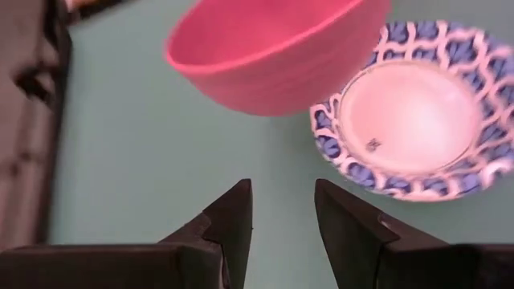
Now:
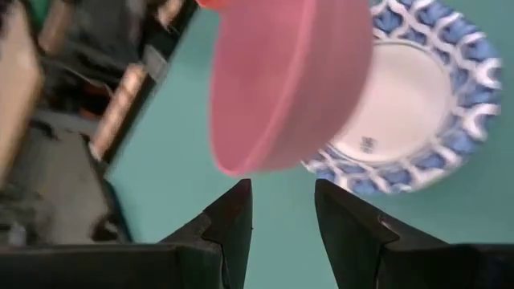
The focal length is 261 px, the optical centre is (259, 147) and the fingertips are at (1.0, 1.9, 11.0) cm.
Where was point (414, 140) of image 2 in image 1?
[422, 164]
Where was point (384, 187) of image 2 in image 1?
[382, 187]
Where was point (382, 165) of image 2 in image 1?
[383, 169]
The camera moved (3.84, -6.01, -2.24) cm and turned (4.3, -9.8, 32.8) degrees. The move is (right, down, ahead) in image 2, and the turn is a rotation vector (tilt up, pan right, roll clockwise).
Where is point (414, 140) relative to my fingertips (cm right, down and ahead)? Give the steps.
Same point in image 1: (422, 164)
Lens distortion: small
Without the rotation = (422, 164) rotated by (-4.3, 9.8, -32.8) degrees = (474, 70)
Parallax in y = 70 - 140 = -70 px
Pixels from centre = 70 - 147 = -77 px
Depth = (focal length × move down - pixels from centre × move ahead) / parallax = (261 × (-6.01) - (-77) × (-2.24)) / (-70) = (-1568.61 - 172.48) / (-70) = -1741.09 / (-70) = 24.9 cm
Right of the camera ≈ 15.0 cm
Down from the camera ≈ -0.6 cm
Offset = (right, down, depth) - fingertips = (15.0, -0.6, 24.9) - (1.0, 1.9, 11.0) = (14.0, -2.5, 13.9) cm
Would closing now pinch that exact spot? no
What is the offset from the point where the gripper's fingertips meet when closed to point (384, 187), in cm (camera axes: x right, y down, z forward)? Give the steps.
Same point in image 1: (382, 187)
Lens distortion: small
Without the rotation = (382, 187) rotated by (-4.3, 9.8, -32.8) degrees = (449, 116)
Parallax in y = 116 - 187 = -71 px
Pixels from centre = 116 - 147 = -31 px
Depth = (focal length × move down - pixels from centre × move ahead) / parallax = (261 × (-6.01) - (-31) × (-2.24)) / (-71) = (-1568.61 - 69.44) / (-71) = -1638.05 / (-71) = 23.1 cm
Right of the camera = (x - centre x) × depth / focal length = (384 - 259) × 23.1 / 261 = 11.1 cm
Down from the camera = (y - centre y) × depth / focal length = (187 - 147) × 23.1 / 261 = 3.5 cm
Offset = (right, down, depth) - fingertips = (11.1, 3.5, 23.1) - (1.0, 1.9, 11.0) = (10.1, 1.6, 12.1) cm
Would closing now pinch that exact spot? no
